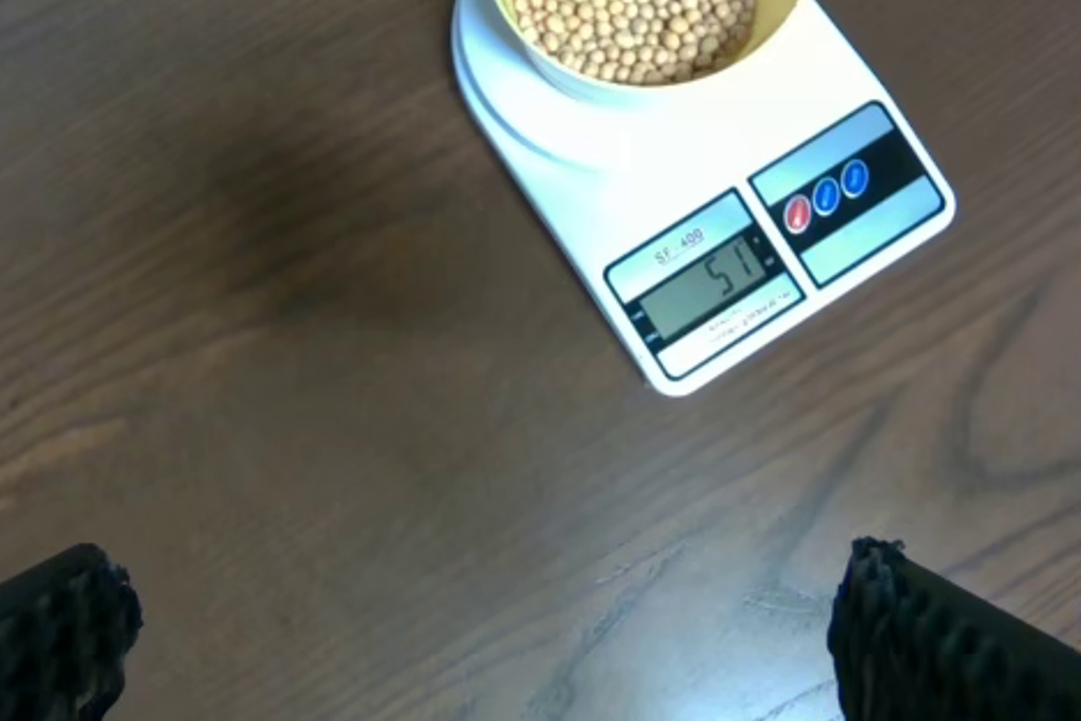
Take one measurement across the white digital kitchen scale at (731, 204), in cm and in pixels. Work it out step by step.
Physical size ≈ 15.2 cm
Edge pixels: (534, 208), (825, 16)
Apparent size = sqrt((825 - 534)^2 + (208 - 16)^2) = 349 px
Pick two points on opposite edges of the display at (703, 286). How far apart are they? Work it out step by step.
Physical size ≈ 5.1 cm
Edge pixels: (652, 320), (753, 255)
Apparent size = sqrt((753 - 652)^2 + (320 - 255)^2) = 120 px
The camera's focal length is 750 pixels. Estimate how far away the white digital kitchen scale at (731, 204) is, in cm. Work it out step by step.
Depth = focal length * physical size / apparent size = 750 * 15.2 / 349 = 32.7 cm
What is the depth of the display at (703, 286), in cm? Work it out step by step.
Depth = focal length * physical size / apparent size = 750 * 5.1 / 120 = 31.9 cm
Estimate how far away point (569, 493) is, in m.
0.315
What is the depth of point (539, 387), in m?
0.324
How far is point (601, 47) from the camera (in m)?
0.294
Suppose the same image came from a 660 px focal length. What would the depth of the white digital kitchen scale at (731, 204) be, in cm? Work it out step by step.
Depth = focal length * physical size / apparent size = 660 * 15.2 / 349 = 28.7 cm
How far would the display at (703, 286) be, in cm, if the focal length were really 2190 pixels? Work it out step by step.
Depth = focal length * physical size / apparent size = 2190 * 5.1 / 120 = 93.1 cm
